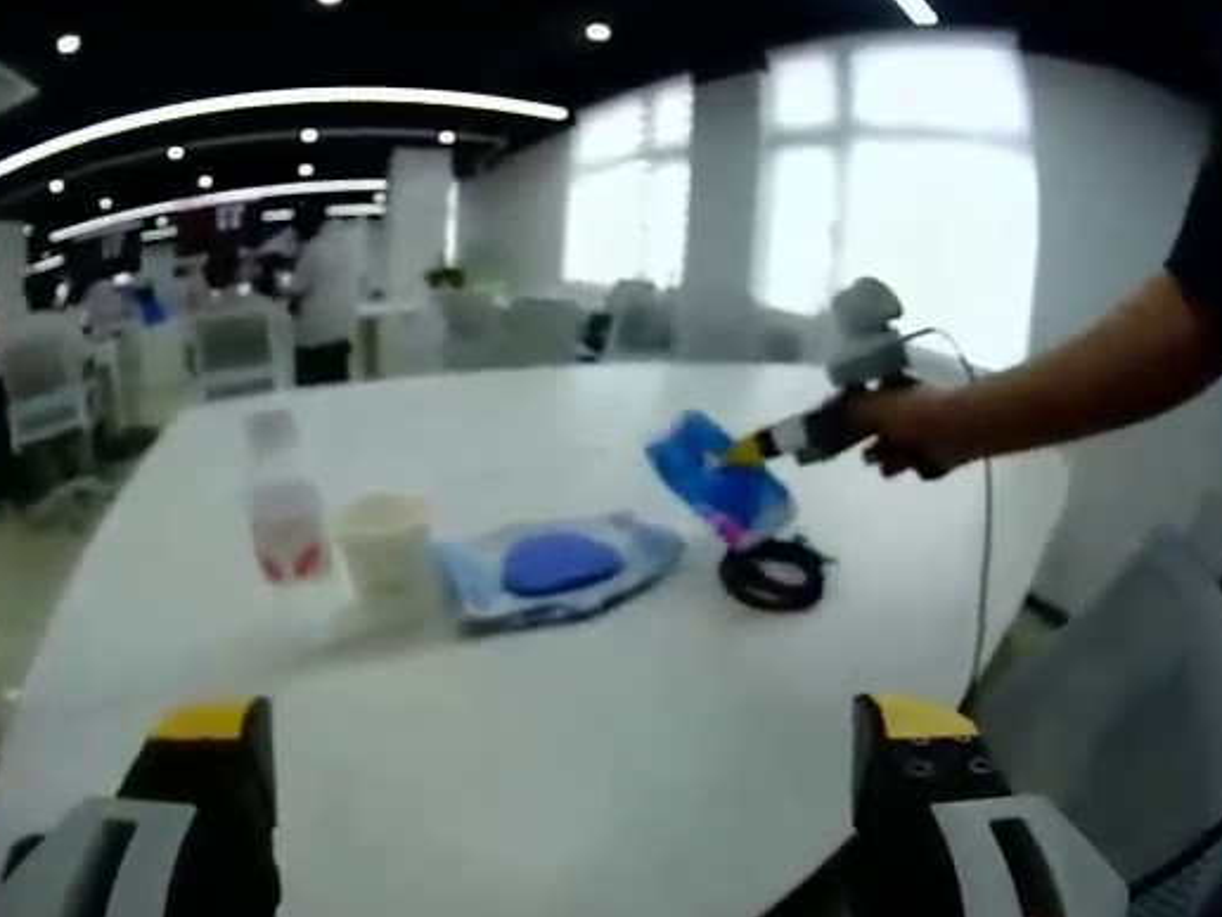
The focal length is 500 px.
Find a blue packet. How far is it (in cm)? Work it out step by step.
Position in the image: (744, 503)
Edges: (670, 430), (774, 534)
Size in the image = √((774 - 670)² + (534 - 430)²) = 147 px
True size ≈ 13.5 cm
Depth = focal length · true size / size in the image = 500 · 13.5 / 147 = 45.9 cm
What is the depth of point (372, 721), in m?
0.278
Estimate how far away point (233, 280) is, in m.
2.088
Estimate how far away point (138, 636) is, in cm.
29.6
